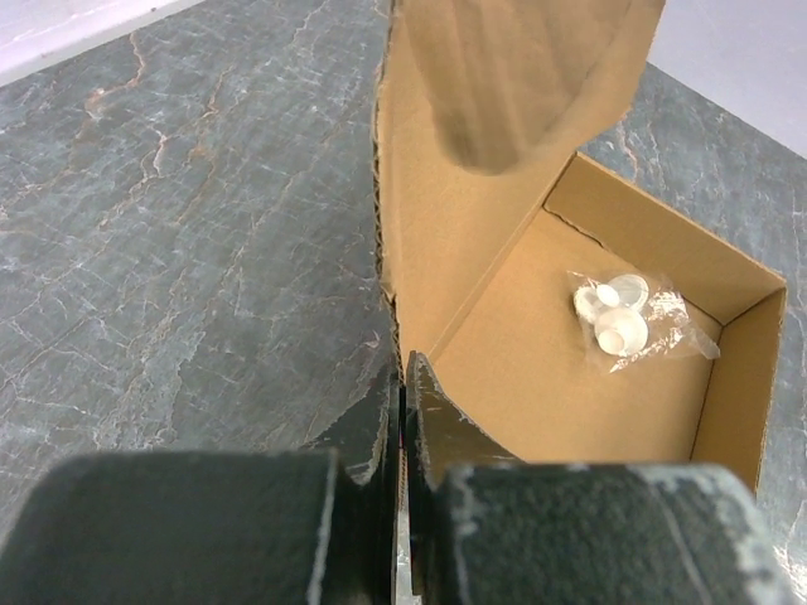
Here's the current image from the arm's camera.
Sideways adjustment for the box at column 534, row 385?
Probably 0.086m right.
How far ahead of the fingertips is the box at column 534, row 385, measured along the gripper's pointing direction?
0.093m more.
